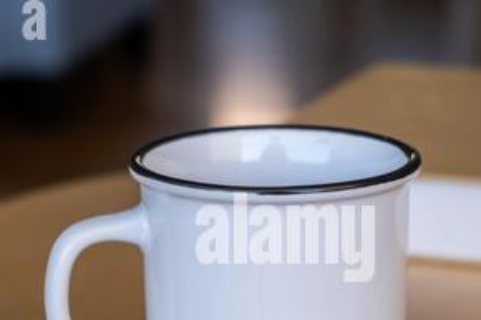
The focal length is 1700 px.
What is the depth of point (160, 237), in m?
0.528
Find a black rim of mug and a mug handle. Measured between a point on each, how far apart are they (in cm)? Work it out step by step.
Black rim of mug: at (306, 188), depth ≈ 50.0 cm
Mug handle: at (60, 292), depth ≈ 53.4 cm
Gap across the image ≈ 8.3 cm
Depth gap = 53.4 - 50.0 = 3.4 cm
Straight-line distance = √(gap across the image² + depth gap²) = √(8.3² + 3.4²) = 9.0 cm
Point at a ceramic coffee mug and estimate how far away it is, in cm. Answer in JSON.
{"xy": [261, 279], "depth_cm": 51.6}
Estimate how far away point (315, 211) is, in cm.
50.4
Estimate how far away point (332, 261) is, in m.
0.517
